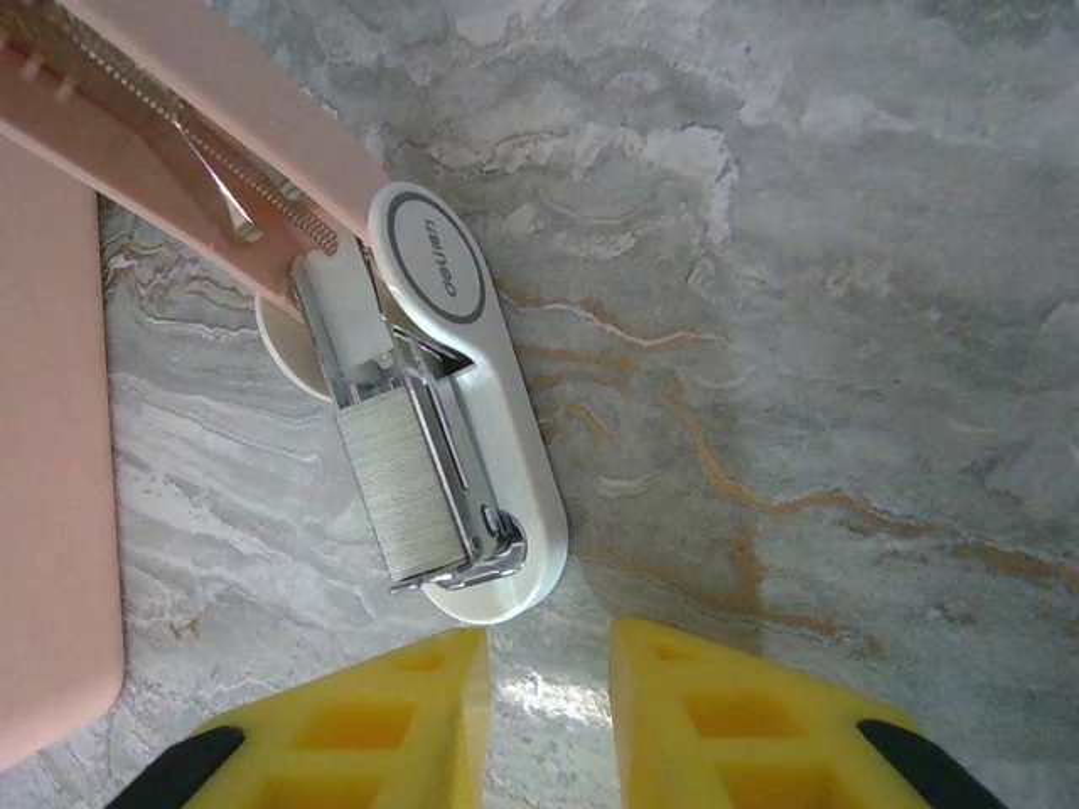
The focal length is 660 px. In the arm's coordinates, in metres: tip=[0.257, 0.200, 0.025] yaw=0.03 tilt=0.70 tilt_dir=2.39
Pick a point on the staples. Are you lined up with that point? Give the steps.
Staples: pixel (402, 489)
Spot straight below the gripper: (583, 633)
Gap right in the picture ≈ -0.018 m
Gap up in the picture ≈ 0.024 m
Picture right, in the arm's axes = (cos(yaw), sin(yaw)) = (cos(0.03), sin(0.03)) = (1.000, 0.030)
Picture up, in the arm's axes = (-sin(yaw), cos(yaw)) = (-0.030, 1.000)
Move = gap right × picture right + gap up × picture up = -0.018 × (1.000, 0.030) + 0.024 × (-0.030, 1.000) = (-0.019, 0.023) m
New position = tip + move = (0.257, 0.200) + (-0.019, 0.023) = (0.238, 0.223) m
Distance to move = √((-0.019)² + 0.023²) = 0.030 m
Lined up (within 0.02 m)? 0.030 ≥ 0.02, so no
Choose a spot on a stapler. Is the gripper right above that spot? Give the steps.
Stapler: pixel (501, 422)
Spot straight below the gripper: (583, 633)
Gap right in the picture ≈ -0.008 m
Gap up in the picture ≈ 0.033 m
Picture right, in the arm's axes = (cos(yaw), sin(yaw)) = (cos(0.03), sin(0.03)) = (1.000, 0.030)
Picture up, in the arm's axes = (-sin(yaw), cos(yaw)) = (-0.030, 1.000)
Move = gap right × picture right + gap up × picture up = -0.008 × (1.000, 0.030) + 0.033 × (-0.030, 1.000) = (-0.009, 0.033) m
New position = tip + move = (0.257, 0.200) + (-0.009, 0.033) = (0.248, 0.233) m
Distance to move = √((-0.009)² + 0.033²) = 0.034 m
Lined up (within 0.02 m)? 0.034 ≥ 0.02, so no
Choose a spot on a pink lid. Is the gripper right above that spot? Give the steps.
Pink lid: pixel (236, 118)
Spot straight below the gripper: (583, 633)
Gap right in the picture ≈ -0.016 m
Gap up in the picture ≈ 0.067 m
Picture right, in the arm's axes = (cos(yaw), sin(yaw)) = (cos(0.03), sin(0.03)) = (1.000, 0.030)
Picture up, in the arm's axes = (-sin(yaw), cos(yaw)) = (-0.030, 1.000)
Move = gap right × picture right + gap up × picture up = -0.016 × (1.000, 0.030) + 0.067 × (-0.030, 1.000) = (-0.018, 0.067) m
New position = tip + move = (0.257, 0.200) + (-0.018, 0.067) = (0.239, 0.267) m
Distance to move = √((-0.018)² + 0.067²) = 0.069 m
Lined up (within 0.02 m)? 0.069 ≥ 0.02, so no
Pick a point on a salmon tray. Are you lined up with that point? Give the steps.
Salmon tray: pixel (51, 422)
Spot straight below the gripper: (583, 633)
Gap right in the picture ≈ -0.126 m
Gap up in the picture ≈ 0.035 m
Picture right, in the arm's axes = (cos(yaw), sin(yaw)) = (cos(0.03), sin(0.03)) = (1.000, 0.030)
Picture up, in the arm's axes = (-sin(yaw), cos(yaw)) = (-0.030, 1.000)
Move = gap right × picture right + gap up × picture up = -0.126 × (1.000, 0.030) + 0.035 × (-0.030, 1.000) = (-0.127, 0.031) m
New position = tip + move = (0.257, 0.200) + (-0.127, 0.031) = (0.130, 0.231) m
Distance to move = √((-0.127)² + 0.031²) = 0.131 m
Lined up (within 0.02 m)? 0.131 ≥ 0.02, so no
